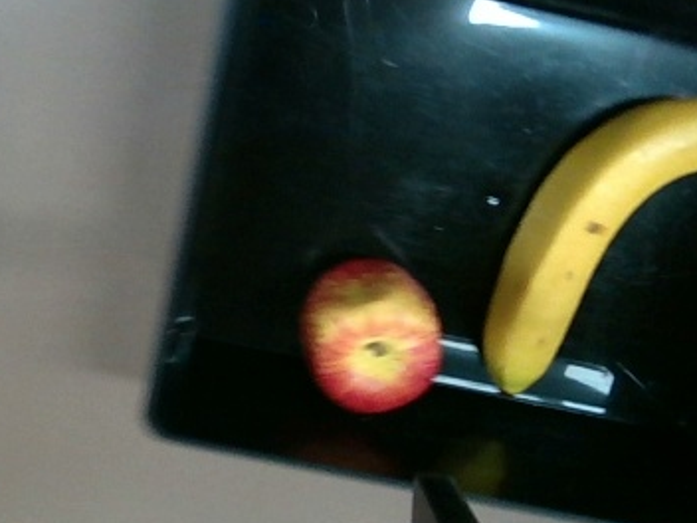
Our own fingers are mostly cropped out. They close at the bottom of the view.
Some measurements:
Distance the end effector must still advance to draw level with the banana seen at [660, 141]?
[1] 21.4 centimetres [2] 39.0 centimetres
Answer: [1] 21.4 centimetres
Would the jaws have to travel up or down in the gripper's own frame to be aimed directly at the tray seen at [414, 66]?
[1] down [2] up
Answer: [2] up
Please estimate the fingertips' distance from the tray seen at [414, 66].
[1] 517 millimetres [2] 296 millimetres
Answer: [2] 296 millimetres
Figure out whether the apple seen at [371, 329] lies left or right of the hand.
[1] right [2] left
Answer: [1] right
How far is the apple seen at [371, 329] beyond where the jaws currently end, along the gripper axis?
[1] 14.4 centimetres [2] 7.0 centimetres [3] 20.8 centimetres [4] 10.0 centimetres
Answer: [3] 20.8 centimetres
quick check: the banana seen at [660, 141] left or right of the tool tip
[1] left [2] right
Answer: [2] right
